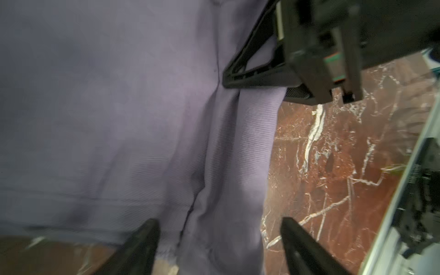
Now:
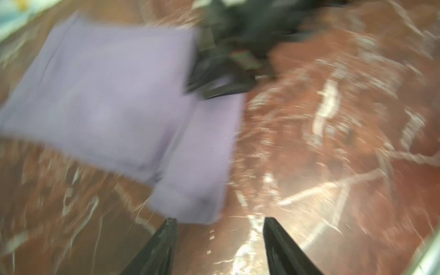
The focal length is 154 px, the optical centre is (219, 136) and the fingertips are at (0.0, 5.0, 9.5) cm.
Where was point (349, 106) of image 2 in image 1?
[332, 131]
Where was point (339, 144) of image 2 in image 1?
[323, 172]
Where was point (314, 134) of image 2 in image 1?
[305, 161]
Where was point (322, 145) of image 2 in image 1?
[310, 173]
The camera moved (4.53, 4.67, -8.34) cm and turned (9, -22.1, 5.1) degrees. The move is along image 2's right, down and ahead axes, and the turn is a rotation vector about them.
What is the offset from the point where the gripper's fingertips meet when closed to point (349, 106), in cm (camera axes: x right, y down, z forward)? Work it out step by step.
Match in image 1: (332, 131)
Lens distortion: small
Corrected for the turn = (332, 131) rotated by (-9, 22.1, -5.1) degrees = (469, 140)
Parallax in x = 469 - 349 = 120 px
Pixels from centre = 469 - 219 = 250 px
Depth = (focal length · move right - pixels from centre · move ahead) / parallax = (154 · 4.53 - 250 · (-8.34)) / 120 = (697.62 - (-2085)) / 120 = 2782.62 / 120 = 23.2 cm
Right of the camera ≈ 19.7 cm
Down from the camera ≈ -4.2 cm
Offset = (right, down, depth) - fingertips = (19.7, -4.2, 23.2) - (0.0, 5.0, 9.5) = (19.7, -9.2, 13.7) cm
If I closed now, would that point be between the fingertips? no
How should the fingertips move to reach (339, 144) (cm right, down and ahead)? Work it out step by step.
Match in image 1: (323, 172)
Lens distortion: small
Corrected for the turn = (323, 172) rotated by (-9, 22.1, -5.1) degrees = (469, 206)
Parallax in x = 469 - 339 = 130 px
Pixels from centre = 469 - 219 = 250 px
Depth = (focal length · move right - pixels from centre · move ahead) / parallax = (154 · 4.53 - 250 · (-8.34)) / 130 = (697.62 - (-2085)) / 130 = 2782.62 / 130 = 21.4 cm
Right of the camera = (x - centre x) · depth / focal length = (339 - 219) · 21.4 / 154 = 16.7 cm
Down from the camera = (y - centre y) · depth / focal length = (144 - 136) · 21.4 / 154 = 1.1 cm
Offset = (right, down, depth) - fingertips = (16.7, 1.1, 21.4) - (0.0, 5.0, 9.5) = (16.7, -3.9, 11.9) cm
If I closed now, would that point be between the fingertips? no
